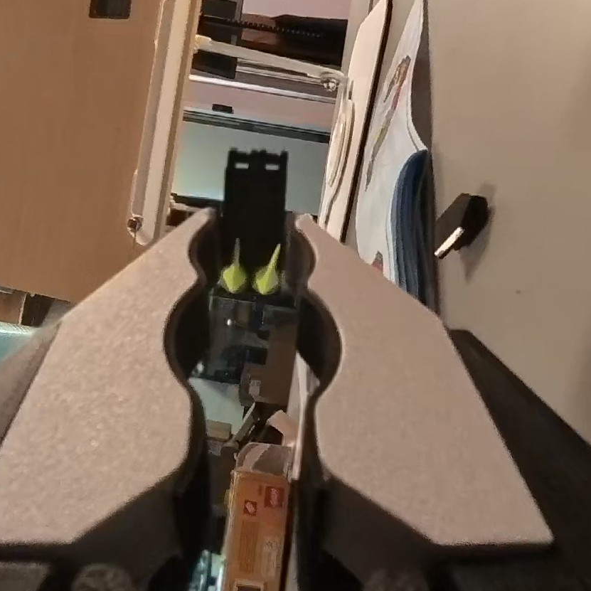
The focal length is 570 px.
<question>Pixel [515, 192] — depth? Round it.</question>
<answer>16 centimetres</answer>
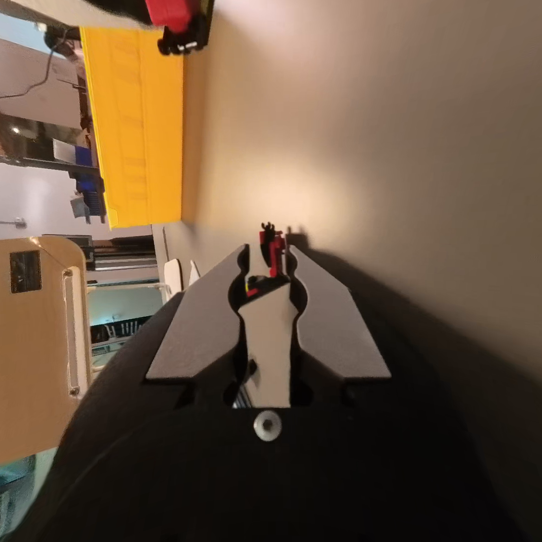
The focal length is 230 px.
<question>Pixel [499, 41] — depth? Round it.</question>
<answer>7 centimetres</answer>
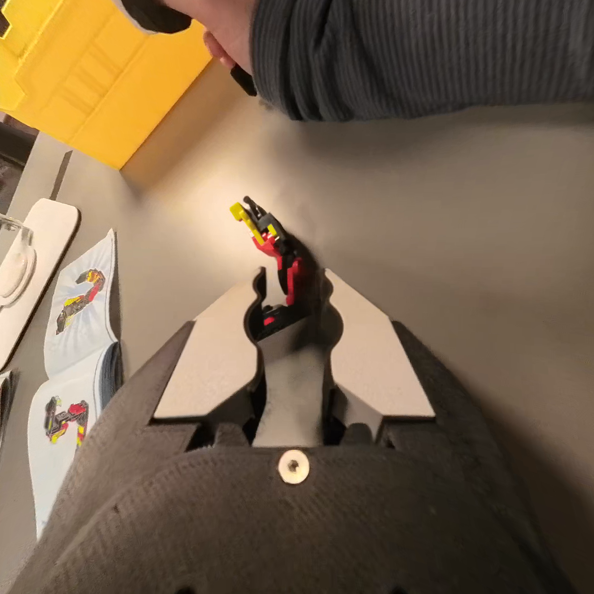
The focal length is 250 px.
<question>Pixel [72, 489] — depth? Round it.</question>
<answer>5 centimetres</answer>
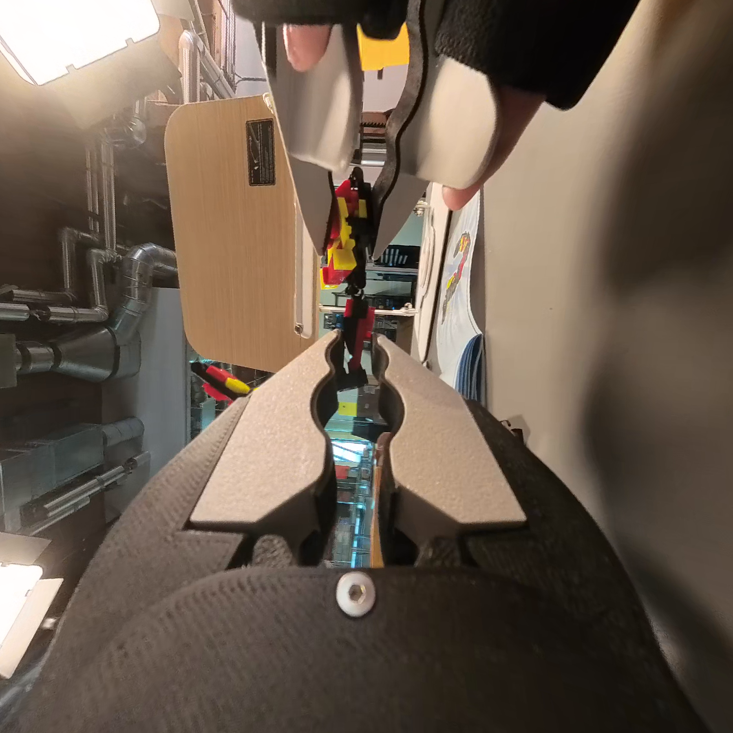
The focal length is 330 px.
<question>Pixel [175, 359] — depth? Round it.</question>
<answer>286 centimetres</answer>
